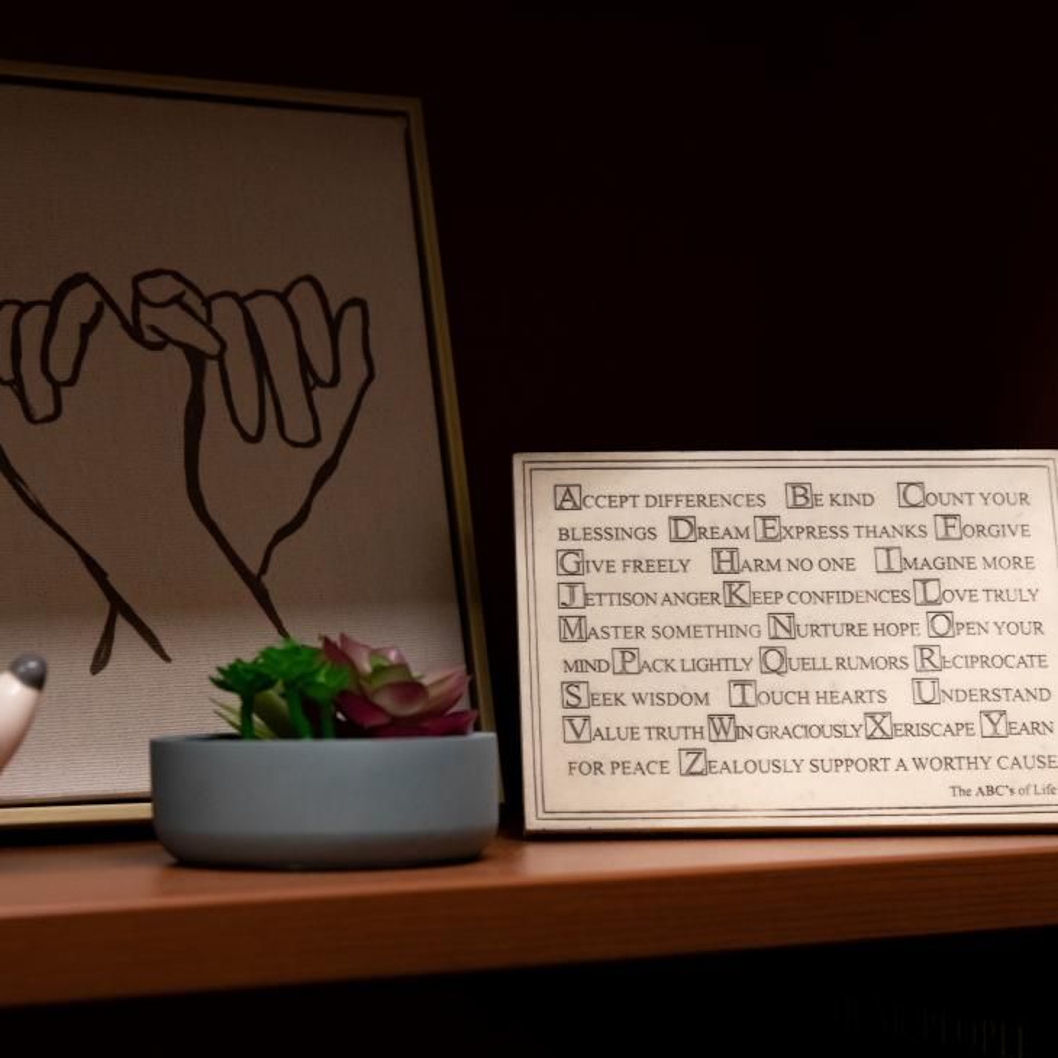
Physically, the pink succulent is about 0.071 metres in length.
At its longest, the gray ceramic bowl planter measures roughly 0.142 metres.
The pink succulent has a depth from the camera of 1.045 metres.
